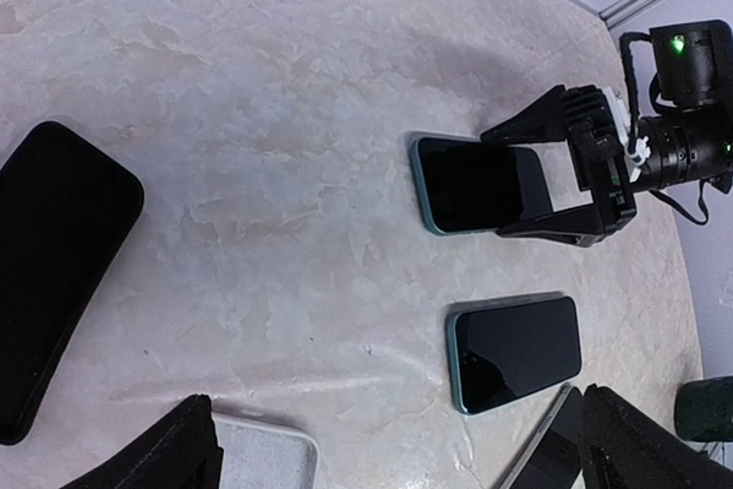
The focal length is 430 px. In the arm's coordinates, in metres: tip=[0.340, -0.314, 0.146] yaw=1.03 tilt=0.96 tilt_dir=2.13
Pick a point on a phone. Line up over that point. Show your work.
Phone: at (512, 349)
Going straight down, the gripper lands at: (251, 387)
Gap right in the picture ~ 0.183 m
Gap up in the picture ~ 0.020 m
Picture right, in the arm's axes = (cos(yaw), sin(yaw)) = (cos(1.03), sin(1.03)) = (0.515, 0.857)
Picture up, in the arm's axes = (-sin(yaw), cos(yaw)) = (-0.857, 0.515)
Move = gap right * picture right + gap up * picture up = 0.183 * (0.515, 0.857) + 0.020 * (-0.857, 0.515) = (0.077, 0.167) m
Target = tip + move = (0.340, -0.314) + (0.077, 0.167) = (0.417, -0.147) m
Length of the move = sqrt(0.077**2 + 0.167**2) = 0.184 m
Lined up to begin with (within 0.02 m)? 0.184 >= 0.02, so no
